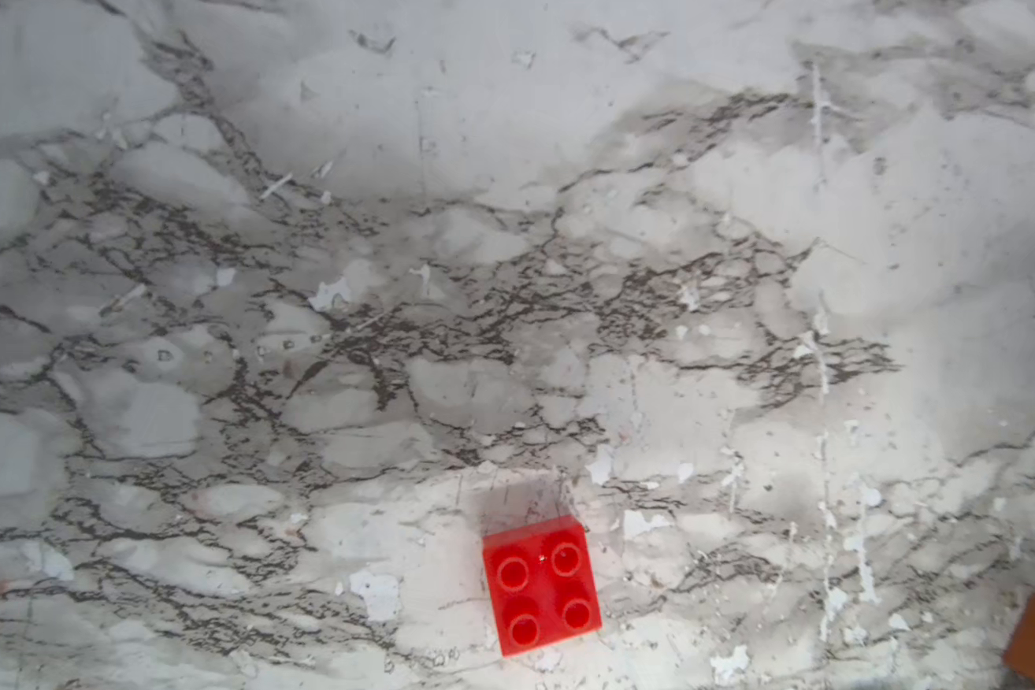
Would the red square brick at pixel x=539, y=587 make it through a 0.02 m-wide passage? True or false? false
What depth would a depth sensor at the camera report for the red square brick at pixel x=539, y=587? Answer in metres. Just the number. 0.160
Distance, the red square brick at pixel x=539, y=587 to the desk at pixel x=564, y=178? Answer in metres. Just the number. 0.128
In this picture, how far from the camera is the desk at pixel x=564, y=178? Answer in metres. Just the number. 0.183
